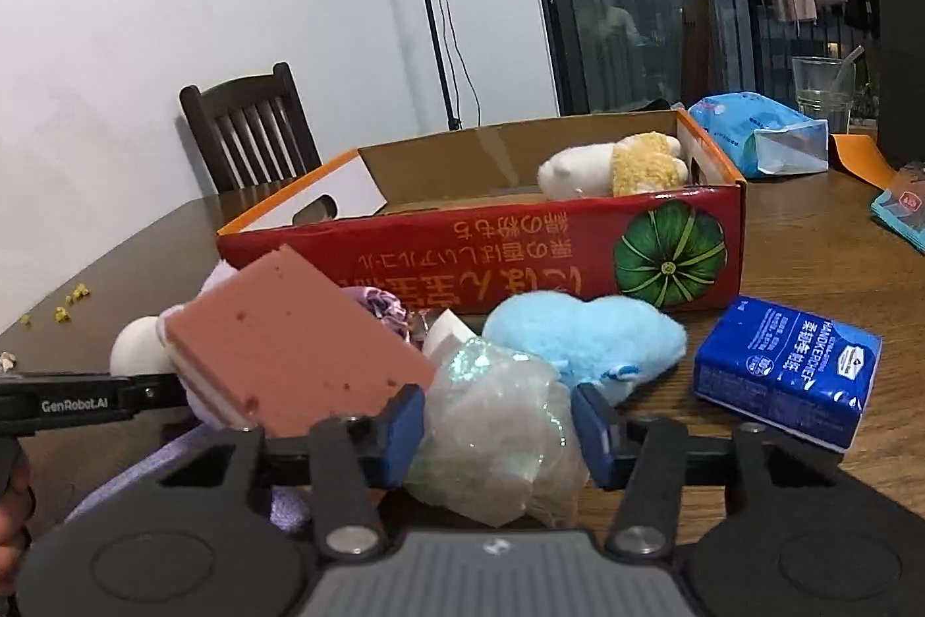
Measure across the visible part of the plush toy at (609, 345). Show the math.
True size ~ 7.9 cm
Edges: (498, 305), (670, 367)
Apparent size = sqrt((670 - 498)**2 + (367 - 305)**2) = 183 px
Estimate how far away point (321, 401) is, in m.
0.152
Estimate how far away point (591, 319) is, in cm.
19.6
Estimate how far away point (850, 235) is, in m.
0.283
